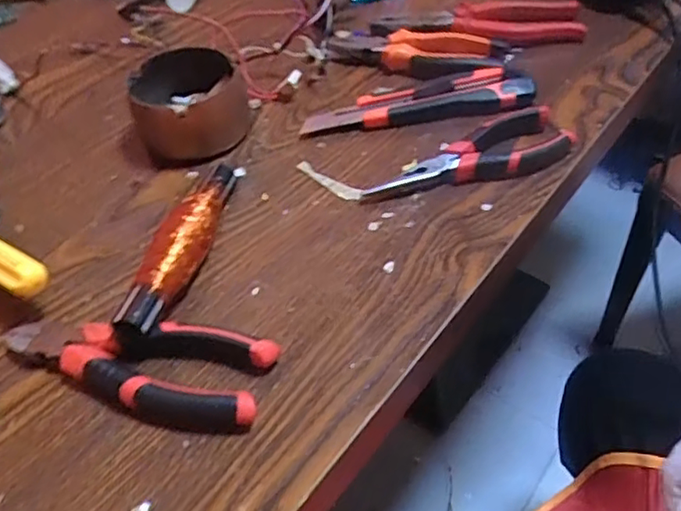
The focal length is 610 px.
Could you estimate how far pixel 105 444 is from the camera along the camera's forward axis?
333mm

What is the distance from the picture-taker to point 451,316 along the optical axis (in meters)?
0.367

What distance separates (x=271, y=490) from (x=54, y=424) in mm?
129

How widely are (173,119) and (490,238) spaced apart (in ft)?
0.787

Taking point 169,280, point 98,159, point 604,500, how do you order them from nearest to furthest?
point 169,280
point 98,159
point 604,500

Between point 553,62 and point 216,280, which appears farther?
point 553,62

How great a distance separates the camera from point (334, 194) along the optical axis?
44.8cm

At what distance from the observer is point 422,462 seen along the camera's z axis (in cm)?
106.3

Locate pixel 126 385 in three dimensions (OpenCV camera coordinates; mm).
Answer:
(-113, 69, 337)

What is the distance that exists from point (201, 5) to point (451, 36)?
0.965 feet

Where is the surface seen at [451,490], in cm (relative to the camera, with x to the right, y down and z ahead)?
(19.1, 40.1, 102.7)

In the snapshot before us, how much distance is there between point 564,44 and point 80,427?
0.481 meters

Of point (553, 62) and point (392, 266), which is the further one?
point (553, 62)

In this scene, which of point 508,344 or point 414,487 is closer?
point 414,487

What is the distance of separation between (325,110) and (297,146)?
0.044 meters

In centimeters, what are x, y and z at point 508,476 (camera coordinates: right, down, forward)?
(29.0, 38.0, 102.9)

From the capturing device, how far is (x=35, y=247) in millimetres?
442

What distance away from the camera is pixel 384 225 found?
0.422 meters

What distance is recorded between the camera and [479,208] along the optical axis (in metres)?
0.422

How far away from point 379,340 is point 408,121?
0.660ft

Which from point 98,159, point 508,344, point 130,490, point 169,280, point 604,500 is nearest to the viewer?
point 130,490

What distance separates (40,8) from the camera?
677 mm

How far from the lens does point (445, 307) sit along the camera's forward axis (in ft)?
1.212
